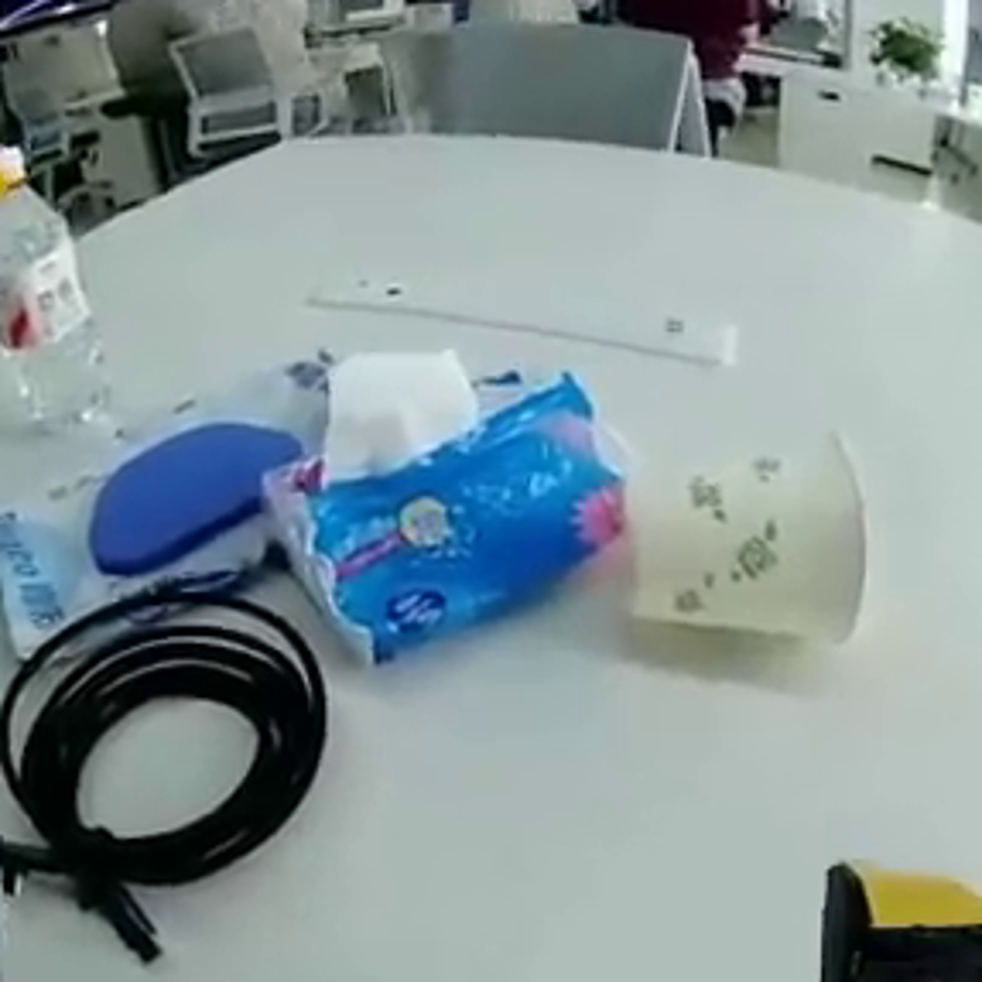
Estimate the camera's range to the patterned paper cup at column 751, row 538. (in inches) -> around 8.7 inches
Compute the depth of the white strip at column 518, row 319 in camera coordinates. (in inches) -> around 18.2 inches
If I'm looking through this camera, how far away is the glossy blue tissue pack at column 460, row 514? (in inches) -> around 10.8 inches
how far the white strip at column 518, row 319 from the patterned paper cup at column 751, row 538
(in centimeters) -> around 28.9 centimeters
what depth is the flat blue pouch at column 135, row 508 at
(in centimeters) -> around 33.4 centimeters
